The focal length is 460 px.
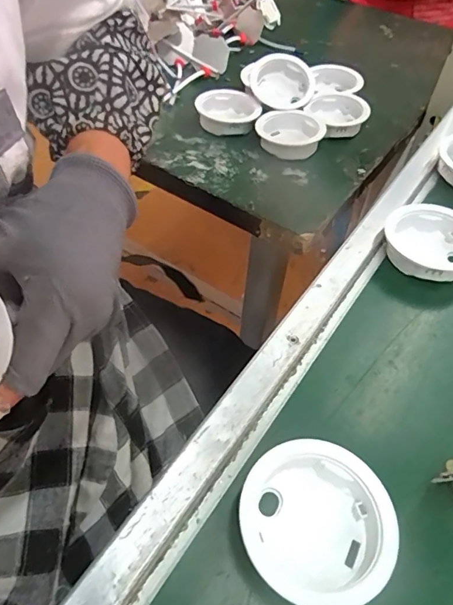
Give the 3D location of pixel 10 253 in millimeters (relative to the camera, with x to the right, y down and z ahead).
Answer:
(-106, -24, 226)

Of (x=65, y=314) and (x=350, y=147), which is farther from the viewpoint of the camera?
(x=350, y=147)

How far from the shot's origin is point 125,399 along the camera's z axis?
38.1cm

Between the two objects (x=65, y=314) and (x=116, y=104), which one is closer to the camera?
(x=65, y=314)

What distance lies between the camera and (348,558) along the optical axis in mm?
227

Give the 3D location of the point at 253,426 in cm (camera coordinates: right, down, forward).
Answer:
(1.6, 7.3, 27.1)

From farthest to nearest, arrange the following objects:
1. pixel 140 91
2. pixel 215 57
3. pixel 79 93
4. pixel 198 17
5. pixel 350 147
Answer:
pixel 198 17 → pixel 215 57 → pixel 350 147 → pixel 140 91 → pixel 79 93

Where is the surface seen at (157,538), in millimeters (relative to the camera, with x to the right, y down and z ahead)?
(-33, 113, 221)

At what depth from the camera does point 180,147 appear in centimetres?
49.6

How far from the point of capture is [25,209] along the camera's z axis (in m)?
0.238

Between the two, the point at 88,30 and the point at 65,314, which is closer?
the point at 65,314

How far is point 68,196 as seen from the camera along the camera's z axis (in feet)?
0.822

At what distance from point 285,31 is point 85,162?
1.905 feet

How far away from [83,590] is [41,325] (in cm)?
12.0

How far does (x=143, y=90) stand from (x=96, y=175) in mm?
105

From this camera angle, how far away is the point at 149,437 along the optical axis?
40.7 centimetres

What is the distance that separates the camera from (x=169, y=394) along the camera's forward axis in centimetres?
42.7

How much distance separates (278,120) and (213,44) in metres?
0.174

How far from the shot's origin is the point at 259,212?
432mm

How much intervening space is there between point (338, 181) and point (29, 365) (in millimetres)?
366

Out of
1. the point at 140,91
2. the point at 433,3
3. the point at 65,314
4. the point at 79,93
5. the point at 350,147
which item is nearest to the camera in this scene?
the point at 65,314

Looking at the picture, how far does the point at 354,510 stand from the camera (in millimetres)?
238

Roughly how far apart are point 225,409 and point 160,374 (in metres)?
0.178
